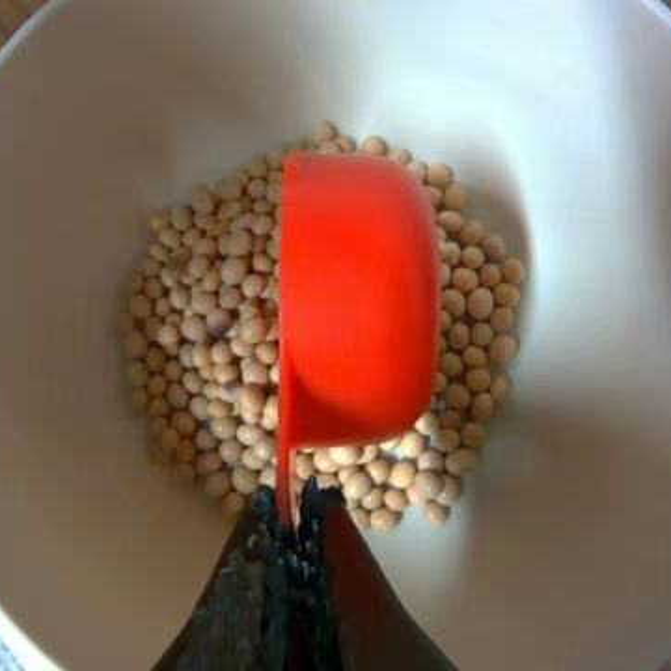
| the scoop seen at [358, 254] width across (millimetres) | 27 |
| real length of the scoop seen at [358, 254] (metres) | 0.051 |
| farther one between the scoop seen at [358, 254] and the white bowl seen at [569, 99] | white bowl |
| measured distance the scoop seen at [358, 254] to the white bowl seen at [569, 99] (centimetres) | 7.3 |
